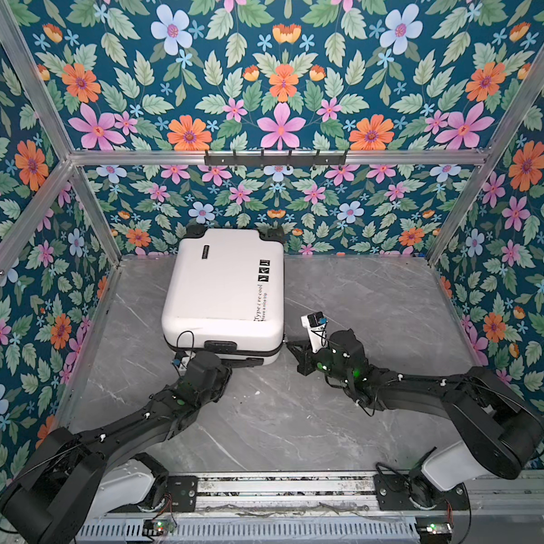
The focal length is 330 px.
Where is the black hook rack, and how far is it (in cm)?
(234, 160), 93.6 cm
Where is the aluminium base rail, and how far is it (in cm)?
(221, 493), 76.3 cm
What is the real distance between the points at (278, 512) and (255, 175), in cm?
88.2
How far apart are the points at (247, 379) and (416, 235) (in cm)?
78.4
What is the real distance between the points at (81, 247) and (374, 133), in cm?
94.3
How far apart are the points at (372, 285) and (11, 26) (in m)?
1.158
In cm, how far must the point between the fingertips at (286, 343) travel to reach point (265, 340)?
8.4
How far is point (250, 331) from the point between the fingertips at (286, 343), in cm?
13.1
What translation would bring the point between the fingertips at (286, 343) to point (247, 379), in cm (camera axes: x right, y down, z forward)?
-10.6, 10.8, 5.5
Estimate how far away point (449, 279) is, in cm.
118.0
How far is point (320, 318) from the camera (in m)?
0.773
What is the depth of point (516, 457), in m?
0.439
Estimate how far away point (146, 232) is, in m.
1.176
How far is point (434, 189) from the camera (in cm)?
104.6
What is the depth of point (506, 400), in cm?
47.6
